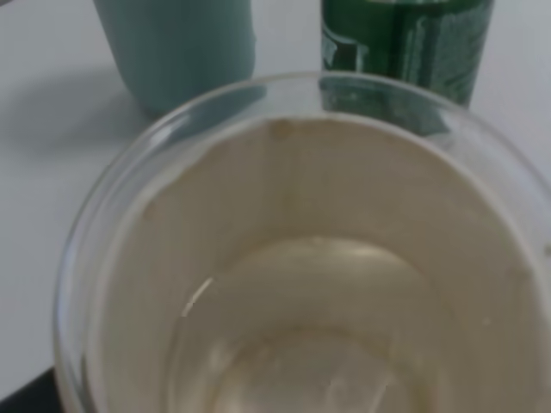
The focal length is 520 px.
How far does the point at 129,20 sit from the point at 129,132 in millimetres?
54

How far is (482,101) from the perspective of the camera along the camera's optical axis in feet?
0.772

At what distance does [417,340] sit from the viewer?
111 mm

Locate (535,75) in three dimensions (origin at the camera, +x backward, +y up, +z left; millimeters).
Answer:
(-248, 63, -120)

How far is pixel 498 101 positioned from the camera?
0.235 meters

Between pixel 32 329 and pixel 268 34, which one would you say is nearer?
pixel 32 329

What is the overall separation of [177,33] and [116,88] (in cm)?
7.4

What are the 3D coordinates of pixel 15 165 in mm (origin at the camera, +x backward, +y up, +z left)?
(-224, 19, 113)

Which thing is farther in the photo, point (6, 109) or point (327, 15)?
point (6, 109)

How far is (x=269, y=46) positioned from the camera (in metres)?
0.262

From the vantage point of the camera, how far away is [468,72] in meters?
0.182

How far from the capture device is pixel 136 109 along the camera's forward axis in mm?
247

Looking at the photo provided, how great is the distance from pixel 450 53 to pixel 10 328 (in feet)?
0.548

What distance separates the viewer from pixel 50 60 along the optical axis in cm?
28.1

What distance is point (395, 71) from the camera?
0.563ft

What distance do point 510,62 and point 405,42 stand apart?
4.64 inches
